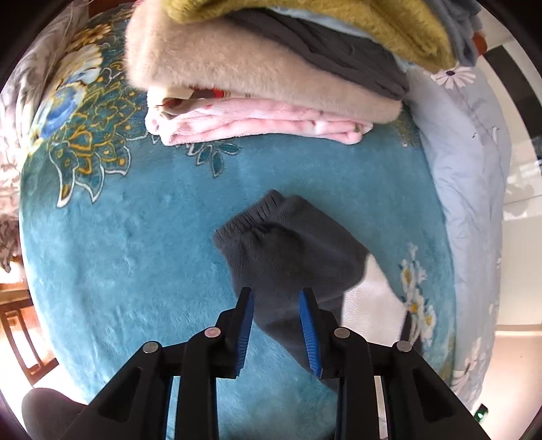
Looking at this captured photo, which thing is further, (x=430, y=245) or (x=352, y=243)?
(x=430, y=245)

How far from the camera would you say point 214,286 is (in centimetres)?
19.0

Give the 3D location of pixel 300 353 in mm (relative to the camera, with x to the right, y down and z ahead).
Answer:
(32, 127, 195)

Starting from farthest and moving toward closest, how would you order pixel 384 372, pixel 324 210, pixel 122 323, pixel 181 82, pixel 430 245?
1. pixel 430 245
2. pixel 324 210
3. pixel 122 323
4. pixel 181 82
5. pixel 384 372

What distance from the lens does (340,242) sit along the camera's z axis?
0.202 metres

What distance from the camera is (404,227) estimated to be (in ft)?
1.060

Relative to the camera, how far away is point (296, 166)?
9.61 inches

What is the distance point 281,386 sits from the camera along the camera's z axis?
20.7 cm

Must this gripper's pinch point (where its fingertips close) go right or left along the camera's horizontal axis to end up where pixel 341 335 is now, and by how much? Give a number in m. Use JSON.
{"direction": "right", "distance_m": 0.029}

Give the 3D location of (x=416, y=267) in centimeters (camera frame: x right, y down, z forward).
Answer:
(28.1, 6.5, 32.9)

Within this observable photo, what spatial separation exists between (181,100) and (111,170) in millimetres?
106

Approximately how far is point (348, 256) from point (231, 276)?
117 millimetres

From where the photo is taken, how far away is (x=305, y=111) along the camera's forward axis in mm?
201

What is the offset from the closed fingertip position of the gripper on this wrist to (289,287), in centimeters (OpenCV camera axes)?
(1.8, 1.6, 6.2)

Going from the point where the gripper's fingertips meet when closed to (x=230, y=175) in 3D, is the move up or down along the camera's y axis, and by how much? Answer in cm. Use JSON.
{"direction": "up", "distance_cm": 9.5}

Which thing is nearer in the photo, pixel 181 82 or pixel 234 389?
pixel 181 82

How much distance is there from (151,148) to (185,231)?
9.7 centimetres

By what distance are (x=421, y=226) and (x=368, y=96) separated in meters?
0.306

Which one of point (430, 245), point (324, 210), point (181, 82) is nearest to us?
point (181, 82)

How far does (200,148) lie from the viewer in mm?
200

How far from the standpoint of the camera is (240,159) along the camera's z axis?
8.45 inches

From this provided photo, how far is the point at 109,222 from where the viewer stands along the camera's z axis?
0.519 feet

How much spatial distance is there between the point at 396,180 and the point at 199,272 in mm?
362

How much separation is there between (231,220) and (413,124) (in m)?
0.517

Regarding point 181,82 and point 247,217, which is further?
point 247,217

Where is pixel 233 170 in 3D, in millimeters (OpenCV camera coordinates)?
(-39, -67, 210)

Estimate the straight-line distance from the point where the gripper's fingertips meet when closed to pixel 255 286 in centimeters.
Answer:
6.2
